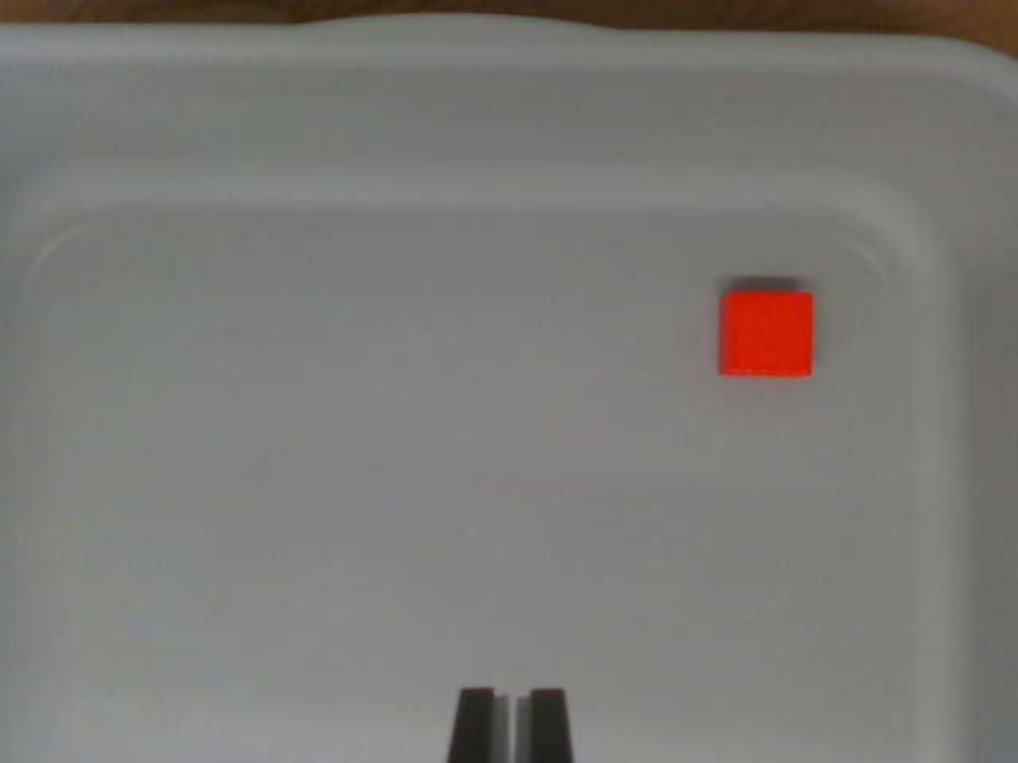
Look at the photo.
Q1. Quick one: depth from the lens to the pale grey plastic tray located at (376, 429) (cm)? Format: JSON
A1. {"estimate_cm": 53}

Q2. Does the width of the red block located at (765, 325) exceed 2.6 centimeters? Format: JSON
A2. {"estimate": true}

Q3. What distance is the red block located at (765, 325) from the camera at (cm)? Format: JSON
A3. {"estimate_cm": 52}

